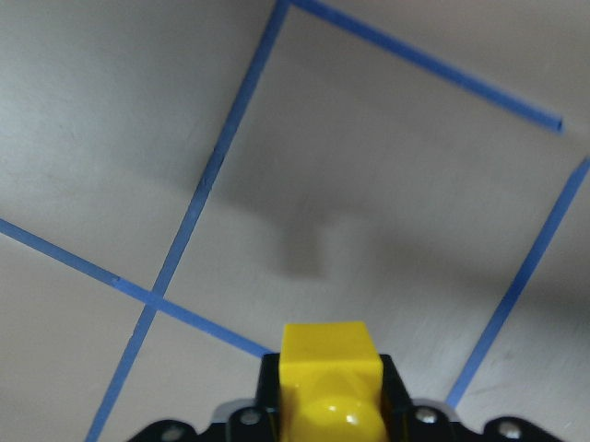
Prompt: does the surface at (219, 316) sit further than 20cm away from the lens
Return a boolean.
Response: True

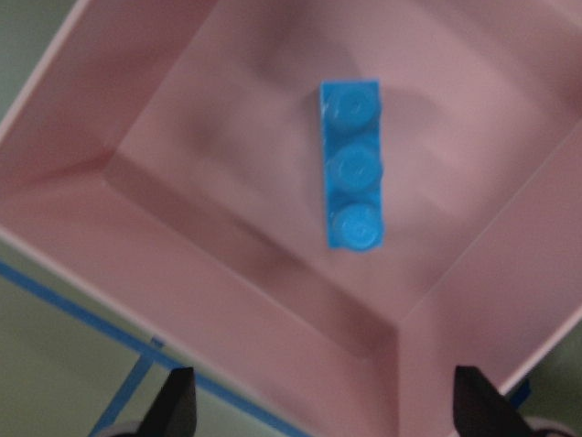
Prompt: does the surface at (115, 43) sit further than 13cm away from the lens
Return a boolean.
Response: True

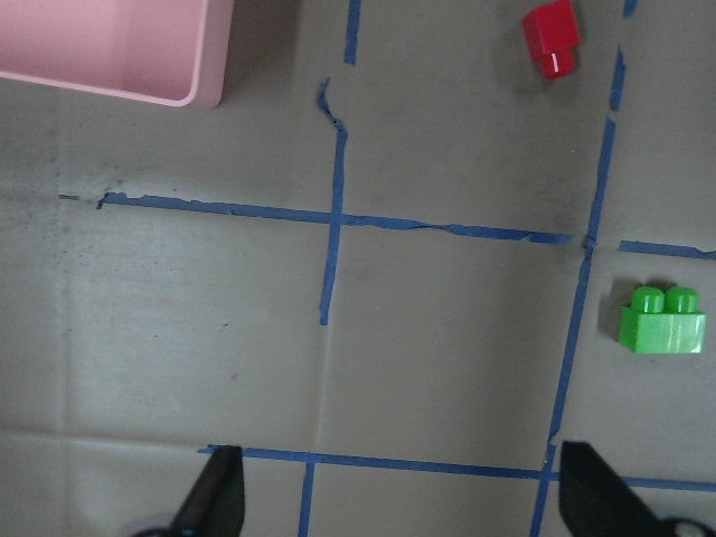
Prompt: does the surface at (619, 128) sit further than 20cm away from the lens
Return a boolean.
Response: True

